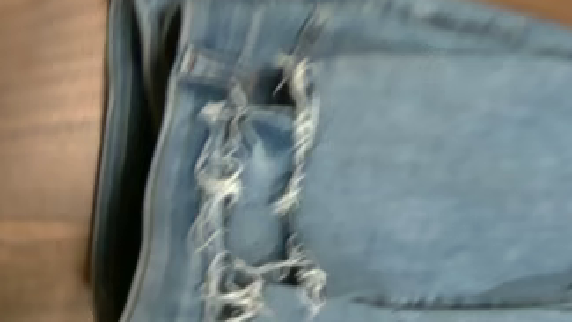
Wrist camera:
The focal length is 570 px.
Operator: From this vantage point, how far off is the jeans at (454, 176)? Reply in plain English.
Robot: The camera sees the jeans at (454, 176) at a depth of 370 millimetres.
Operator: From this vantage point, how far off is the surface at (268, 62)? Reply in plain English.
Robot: The camera sees the surface at (268, 62) at a depth of 318 millimetres.
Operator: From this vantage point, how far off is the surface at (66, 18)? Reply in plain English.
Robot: The camera sees the surface at (66, 18) at a depth of 282 millimetres.
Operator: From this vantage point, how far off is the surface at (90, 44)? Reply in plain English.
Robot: The camera sees the surface at (90, 44) at a depth of 287 millimetres.
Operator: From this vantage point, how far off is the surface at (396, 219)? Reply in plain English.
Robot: The camera sees the surface at (396, 219) at a depth of 352 millimetres.
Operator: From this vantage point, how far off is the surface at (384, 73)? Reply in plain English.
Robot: The camera sees the surface at (384, 73) at a depth of 351 millimetres.
